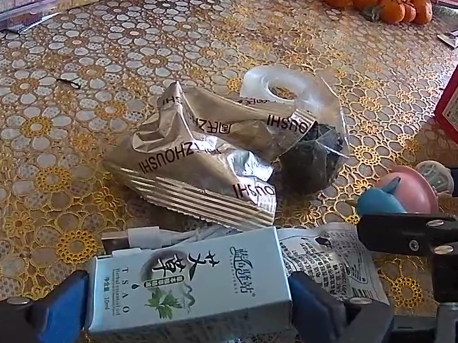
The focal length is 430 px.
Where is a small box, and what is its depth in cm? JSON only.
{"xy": [220, 289], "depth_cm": 13.2}
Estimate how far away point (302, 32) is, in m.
0.384
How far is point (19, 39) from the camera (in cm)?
31.5
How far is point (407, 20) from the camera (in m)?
0.453
